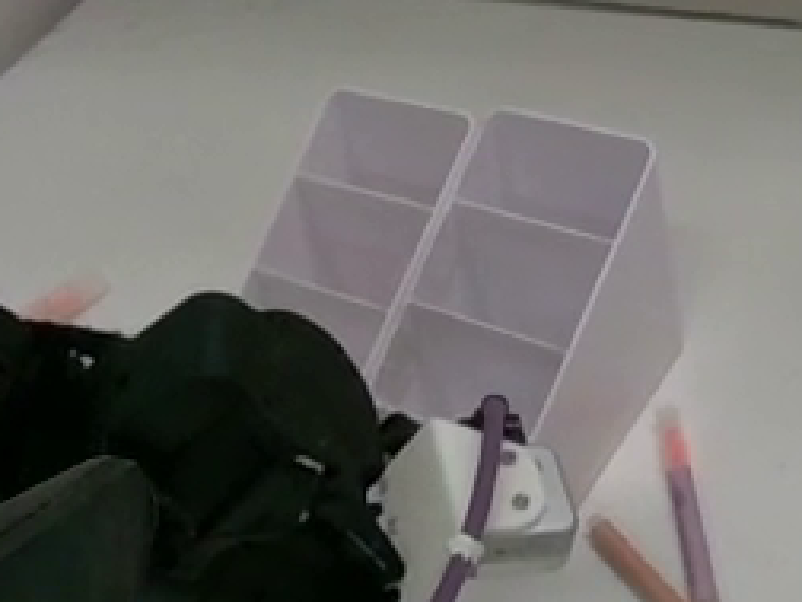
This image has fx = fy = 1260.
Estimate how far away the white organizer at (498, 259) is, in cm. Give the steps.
Real size ≈ 21.6 cm
Opposite edges: (298, 171), (675, 350)
Size in the image = √((675 - 298)² + (350 - 171)²) = 417 px
Depth = focal length · real size / size in the image = 1260 · 21.6 / 417 = 65.3 cm
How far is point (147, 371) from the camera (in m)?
0.35
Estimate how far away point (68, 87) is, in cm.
98.4
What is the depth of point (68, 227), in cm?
85.7
